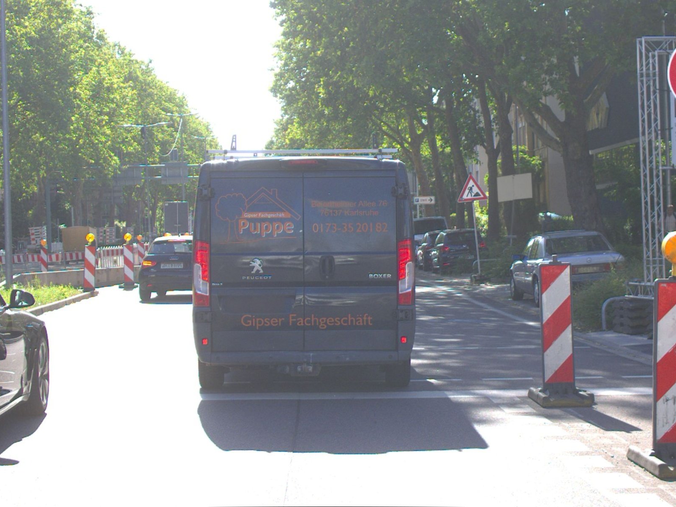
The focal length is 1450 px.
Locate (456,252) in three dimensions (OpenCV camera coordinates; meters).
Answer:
(3.86, -0.02, 47.13)

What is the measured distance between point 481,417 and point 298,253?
2.17 m

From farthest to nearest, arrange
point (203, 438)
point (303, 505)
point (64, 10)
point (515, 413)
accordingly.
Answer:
point (64, 10), point (515, 413), point (203, 438), point (303, 505)

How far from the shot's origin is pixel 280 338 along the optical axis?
41.5ft

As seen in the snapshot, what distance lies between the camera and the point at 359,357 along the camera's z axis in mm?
12555

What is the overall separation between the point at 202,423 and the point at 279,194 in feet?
7.54

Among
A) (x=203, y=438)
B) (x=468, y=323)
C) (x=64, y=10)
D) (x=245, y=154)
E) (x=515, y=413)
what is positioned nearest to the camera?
(x=203, y=438)

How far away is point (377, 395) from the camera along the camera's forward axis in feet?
43.1

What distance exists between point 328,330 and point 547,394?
1.98 metres

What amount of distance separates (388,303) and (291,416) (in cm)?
152

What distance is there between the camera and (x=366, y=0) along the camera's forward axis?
35.6 m

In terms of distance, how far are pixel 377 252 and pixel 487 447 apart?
2.96 meters

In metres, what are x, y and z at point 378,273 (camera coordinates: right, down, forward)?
(0.35, 0.18, 12.61)

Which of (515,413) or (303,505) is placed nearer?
(303,505)

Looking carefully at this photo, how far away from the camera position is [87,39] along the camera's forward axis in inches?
3101

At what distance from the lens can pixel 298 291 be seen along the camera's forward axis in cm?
1264

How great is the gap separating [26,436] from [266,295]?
2737 millimetres

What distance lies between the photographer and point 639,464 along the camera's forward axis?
30.4 ft

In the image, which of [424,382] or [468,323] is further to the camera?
[468,323]

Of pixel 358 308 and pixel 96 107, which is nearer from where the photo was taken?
pixel 358 308

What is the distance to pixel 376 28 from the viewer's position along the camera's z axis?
119ft

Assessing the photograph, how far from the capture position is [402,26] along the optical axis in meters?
42.6

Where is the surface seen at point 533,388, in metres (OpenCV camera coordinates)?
(1.83, 1.25, 13.58)
